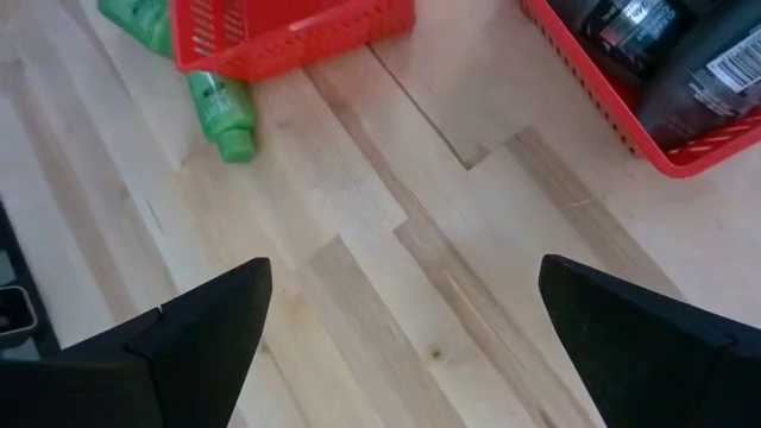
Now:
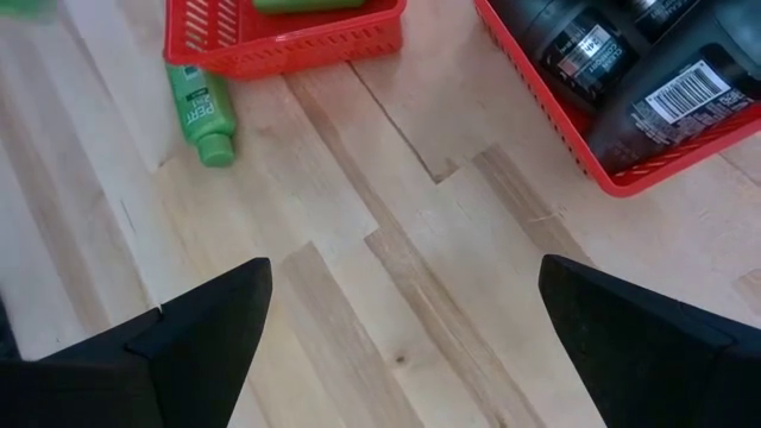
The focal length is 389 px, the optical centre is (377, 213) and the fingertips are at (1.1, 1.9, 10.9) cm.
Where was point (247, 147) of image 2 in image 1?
[267, 141]
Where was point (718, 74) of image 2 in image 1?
out of view
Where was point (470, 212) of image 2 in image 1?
[504, 198]
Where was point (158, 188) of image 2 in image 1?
[182, 186]
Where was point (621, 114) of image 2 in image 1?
[676, 84]
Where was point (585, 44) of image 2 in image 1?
[632, 9]
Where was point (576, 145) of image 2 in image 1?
[623, 120]
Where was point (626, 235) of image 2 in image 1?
[679, 218]
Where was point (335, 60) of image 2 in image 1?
[352, 43]
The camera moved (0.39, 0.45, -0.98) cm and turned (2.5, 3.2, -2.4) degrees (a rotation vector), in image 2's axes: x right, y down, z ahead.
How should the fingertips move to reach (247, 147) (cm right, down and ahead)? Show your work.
In image 1: (267, 141)
Lens distortion: small
With the camera's turn undone = (267, 141) rotated by (-2.5, -3.2, 2.4) degrees = (247, 152)
Shift in y = 152 - 147 = 5 px, too small to triangulate
Depth by eye: about 27.8 cm
Right of the camera = (x - centre x) * depth / focal length = (247 - 377) * 27.8 / 389 = -9.3 cm
Down from the camera = (y - centre y) * depth / focal length = (147 - 213) * 27.8 / 389 = -4.7 cm
Offset = (right, down, depth) - fingertips = (-9.3, -4.7, 27.8) - (1.1, 1.9, 10.9) = (-10.4, -6.6, 16.9) cm
Between the fingers? no
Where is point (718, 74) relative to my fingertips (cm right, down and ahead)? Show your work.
In image 1: out of view, so can't triangulate
Depth by eye: about 14.7 cm
Right of the camera: about 13.1 cm
Down from the camera: about -5.3 cm
Offset = (right, down, depth) - fingertips = (13.1, -5.3, 14.7) - (1.1, 1.9, 10.9) = (12.0, -7.2, 3.8) cm
Between the fingers? no
